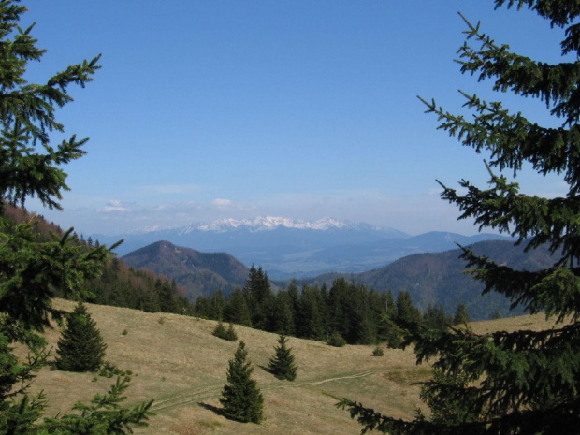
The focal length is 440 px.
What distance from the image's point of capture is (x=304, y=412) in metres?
34.6

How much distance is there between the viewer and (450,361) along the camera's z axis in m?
7.28

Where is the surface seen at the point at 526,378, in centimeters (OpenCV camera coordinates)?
(383, 261, 712)

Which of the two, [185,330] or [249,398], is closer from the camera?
[249,398]

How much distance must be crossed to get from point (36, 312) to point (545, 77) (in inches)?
364

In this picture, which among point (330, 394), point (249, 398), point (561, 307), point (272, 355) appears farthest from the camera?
point (272, 355)

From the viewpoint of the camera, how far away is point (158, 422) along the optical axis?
25.6 metres

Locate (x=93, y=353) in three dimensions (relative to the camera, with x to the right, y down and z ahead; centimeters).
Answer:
(-1578, 1087, 3522)

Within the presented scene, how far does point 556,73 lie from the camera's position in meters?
7.20

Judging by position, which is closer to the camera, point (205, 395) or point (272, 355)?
point (205, 395)

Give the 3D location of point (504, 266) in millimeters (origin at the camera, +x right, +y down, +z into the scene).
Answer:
(3844, 871, 7867)

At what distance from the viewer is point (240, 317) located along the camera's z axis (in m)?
76.4

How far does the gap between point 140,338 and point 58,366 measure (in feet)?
51.0

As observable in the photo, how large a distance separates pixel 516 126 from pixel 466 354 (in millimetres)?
3919

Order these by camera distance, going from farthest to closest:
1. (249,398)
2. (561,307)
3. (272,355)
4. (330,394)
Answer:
(272,355), (330,394), (249,398), (561,307)

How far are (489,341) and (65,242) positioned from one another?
21.9 feet

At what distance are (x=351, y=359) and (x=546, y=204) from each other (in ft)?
181

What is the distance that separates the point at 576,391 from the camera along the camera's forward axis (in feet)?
22.1

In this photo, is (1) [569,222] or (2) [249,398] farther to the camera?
(2) [249,398]

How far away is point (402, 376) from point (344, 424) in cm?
1979

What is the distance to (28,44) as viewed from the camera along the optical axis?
7.71 m

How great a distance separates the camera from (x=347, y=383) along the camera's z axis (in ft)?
157

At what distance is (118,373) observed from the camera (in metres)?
36.4
